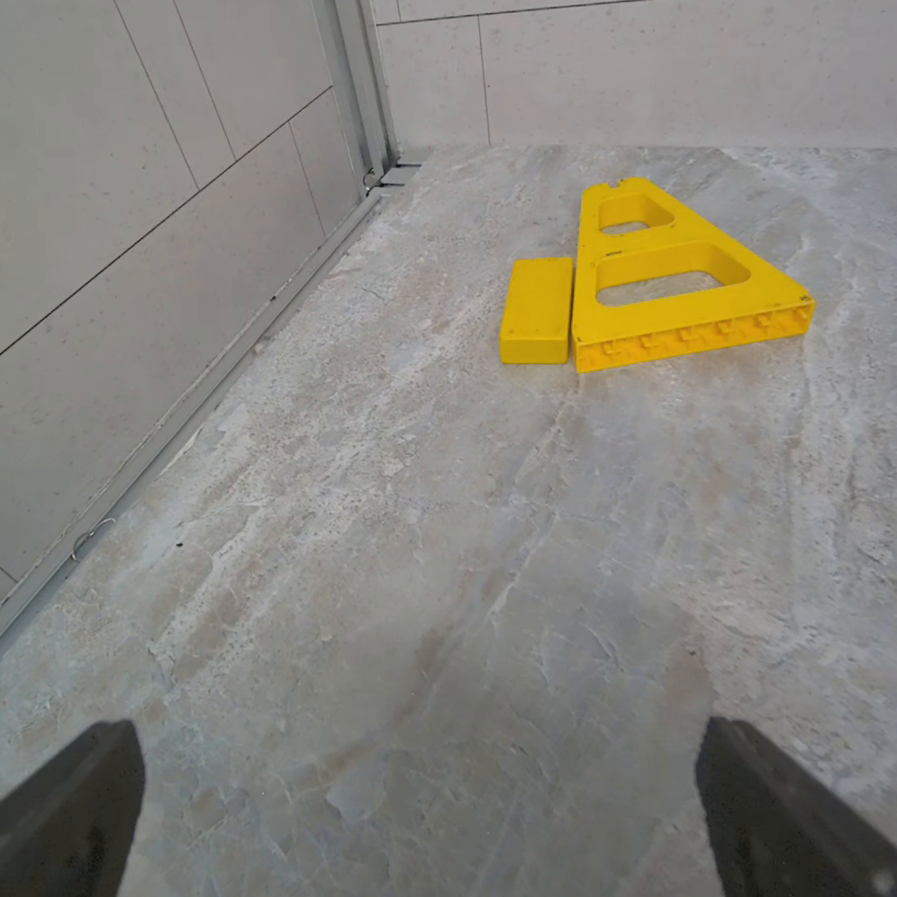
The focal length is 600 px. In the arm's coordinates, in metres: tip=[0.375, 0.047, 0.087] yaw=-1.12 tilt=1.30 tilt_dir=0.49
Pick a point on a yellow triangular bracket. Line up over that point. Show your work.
Yellow triangular bracket: pixel (756, 305)
Where the gripper would land: (480, 869)
Gap right in the image ≈ 0.128 m
Gap up in the image ≈ 0.167 m
Image right, in the arm's axes = (cos(yaw), sin(yaw)) = (cos(-1.12), sin(-1.12)) = (0.436, -0.900)
Image up, in the arm's axes = (-sin(yaw), cos(yaw)) = (0.900, 0.436)
Move = gap right · image right + gap up · image up = 0.128 · (0.436, -0.900) + 0.167 · (0.900, 0.436) = (0.206, -0.042) m
New position = tip + move = (0.375, 0.047) + (0.206, -0.042) = (0.581, 0.005) m
Distance to move = √(0.206² + (-0.042)²) = 0.210 m
Lined up before moving (within 0.02 m)? 0.210 ≥ 0.02, so no
